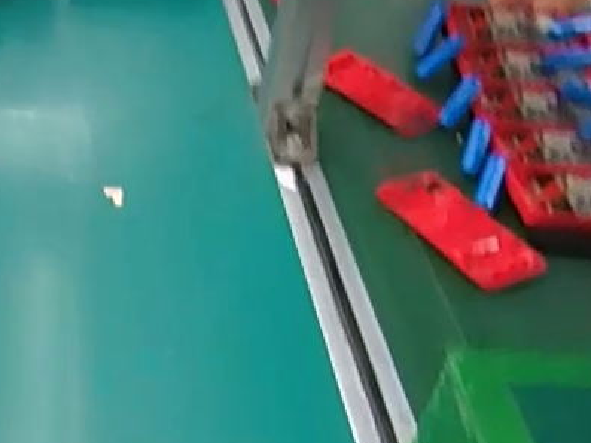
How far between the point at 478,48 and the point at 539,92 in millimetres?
92

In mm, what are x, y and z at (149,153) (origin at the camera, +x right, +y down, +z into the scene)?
(-181, -84, 1077)

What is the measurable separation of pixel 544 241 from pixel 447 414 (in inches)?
10.86

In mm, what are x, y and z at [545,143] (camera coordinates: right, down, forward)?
(198, -64, 757)

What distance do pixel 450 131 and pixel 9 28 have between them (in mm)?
529

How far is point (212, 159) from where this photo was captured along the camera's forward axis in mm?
1068

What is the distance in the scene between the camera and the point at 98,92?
1046 mm

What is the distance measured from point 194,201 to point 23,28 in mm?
290

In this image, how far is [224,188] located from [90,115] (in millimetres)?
187

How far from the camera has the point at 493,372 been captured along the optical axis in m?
0.430

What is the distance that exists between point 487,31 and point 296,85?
0.267 m

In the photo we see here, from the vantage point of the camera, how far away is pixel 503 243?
0.676 metres

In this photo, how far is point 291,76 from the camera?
704 mm

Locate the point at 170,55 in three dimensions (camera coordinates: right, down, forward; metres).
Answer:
(-0.151, -0.200, 1.047)

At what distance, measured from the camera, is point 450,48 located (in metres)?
0.847

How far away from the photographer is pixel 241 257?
3.542 ft

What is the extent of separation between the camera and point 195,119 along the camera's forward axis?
1063mm

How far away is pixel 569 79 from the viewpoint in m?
0.832
